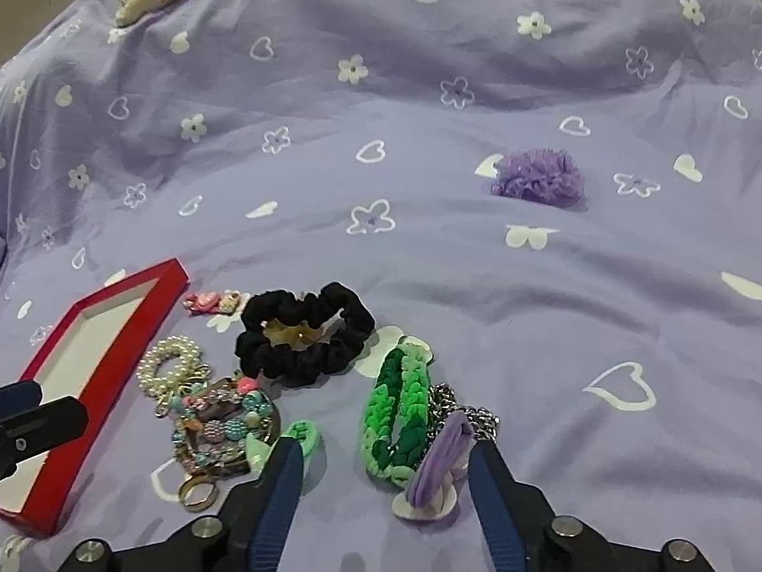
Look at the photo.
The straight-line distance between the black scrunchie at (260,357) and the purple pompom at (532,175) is 25.1 cm.
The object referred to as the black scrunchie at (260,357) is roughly 8.7 cm long.
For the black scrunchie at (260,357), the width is 5.2 cm.
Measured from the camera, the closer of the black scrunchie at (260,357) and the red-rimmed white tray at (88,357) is the black scrunchie.
